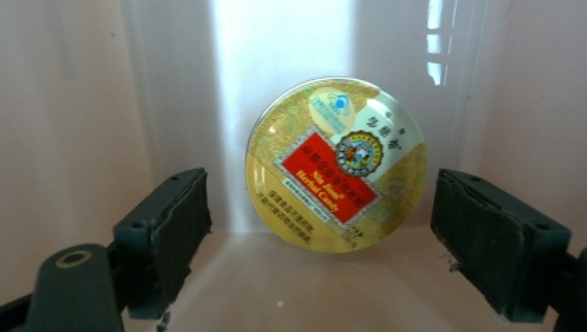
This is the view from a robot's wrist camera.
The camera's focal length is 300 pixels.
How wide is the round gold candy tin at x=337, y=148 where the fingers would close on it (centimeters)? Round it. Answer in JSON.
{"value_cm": 7}
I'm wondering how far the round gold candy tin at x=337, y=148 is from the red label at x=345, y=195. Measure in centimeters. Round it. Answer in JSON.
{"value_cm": 2}
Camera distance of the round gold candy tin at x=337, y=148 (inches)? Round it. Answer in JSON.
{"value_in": 4}
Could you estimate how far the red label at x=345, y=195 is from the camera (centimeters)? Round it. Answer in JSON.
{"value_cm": 12}
